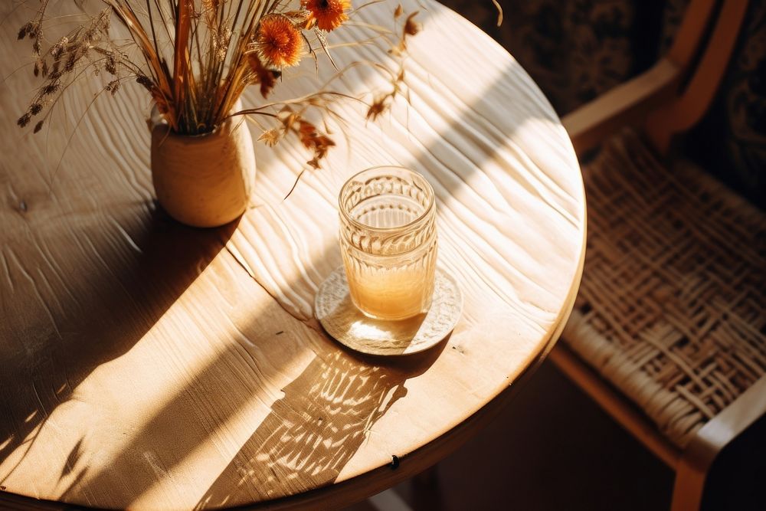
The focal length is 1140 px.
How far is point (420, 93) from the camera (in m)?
1.139
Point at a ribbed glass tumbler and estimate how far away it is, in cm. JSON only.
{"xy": [389, 242], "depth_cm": 89.2}
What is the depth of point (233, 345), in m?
0.955
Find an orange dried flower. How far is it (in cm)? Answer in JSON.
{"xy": [279, 41], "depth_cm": 83.4}
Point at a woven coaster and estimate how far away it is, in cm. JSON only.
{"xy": [384, 330], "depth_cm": 95.7}
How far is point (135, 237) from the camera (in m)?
1.034
